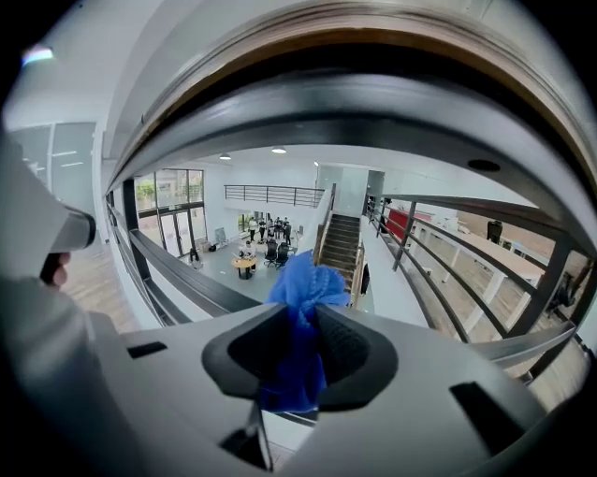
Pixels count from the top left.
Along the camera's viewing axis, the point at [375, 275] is 1947mm out.
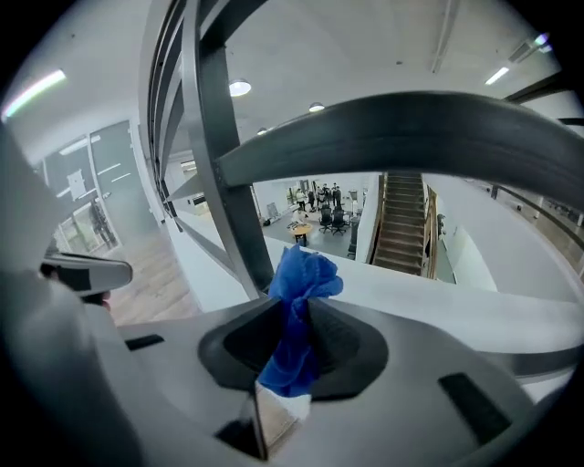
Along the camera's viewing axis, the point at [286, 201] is 9735mm out.
